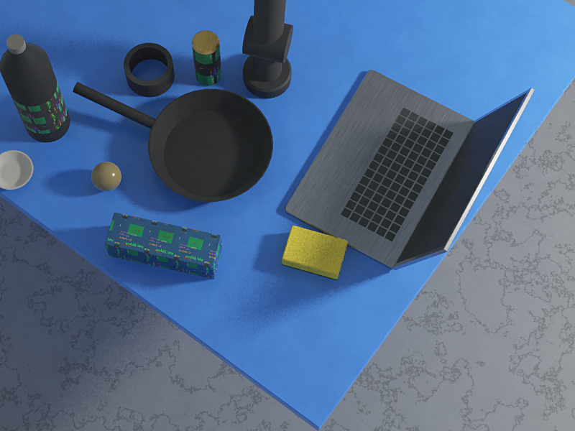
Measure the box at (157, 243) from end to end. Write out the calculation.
True span ≈ 20.9 cm
Endpoints: (108, 233), (219, 257)
Span in pixels = √((219 − 108)² + (257 − 233)²) = 114 px
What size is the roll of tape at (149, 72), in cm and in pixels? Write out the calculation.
True span ≈ 10.8 cm
Endpoints: (144, 43), (154, 96)
Span in pixels = √((154 − 144)² + (96 − 43)²) = 54 px
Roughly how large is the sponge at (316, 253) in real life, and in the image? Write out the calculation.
True span ≈ 10.8 cm
Endpoints: (286, 245), (342, 260)
Span in pixels = √((342 − 286)² + (260 − 245)²) = 58 px
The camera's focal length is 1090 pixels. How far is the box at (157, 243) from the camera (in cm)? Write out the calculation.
Depth = focal length × true span / span in pixels = 1090 × 20.9 / 114 = 199.8 cm
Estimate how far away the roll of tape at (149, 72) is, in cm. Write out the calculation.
Depth = focal length × true span / span in pixels = 1090 × 10.8 / 54 = 218.0 cm
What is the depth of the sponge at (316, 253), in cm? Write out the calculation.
Depth = focal length × true span / span in pixels = 1090 × 10.8 / 58 = 203.0 cm
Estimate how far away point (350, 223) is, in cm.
207.8
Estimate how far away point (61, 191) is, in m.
2.100
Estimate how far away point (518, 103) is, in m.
1.972
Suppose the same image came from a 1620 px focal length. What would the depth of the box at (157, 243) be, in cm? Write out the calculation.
Depth = focal length × true span / span in pixels = 1620 × 20.9 / 114 = 297.0 cm
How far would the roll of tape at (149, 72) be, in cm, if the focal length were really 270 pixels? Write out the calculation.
Depth = focal length × true span / span in pixels = 270 × 10.8 / 54 = 54.0 cm
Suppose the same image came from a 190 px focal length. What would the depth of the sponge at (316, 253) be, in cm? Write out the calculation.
Depth = focal length × true span / span in pixels = 190 × 10.8 / 58 = 35.4 cm
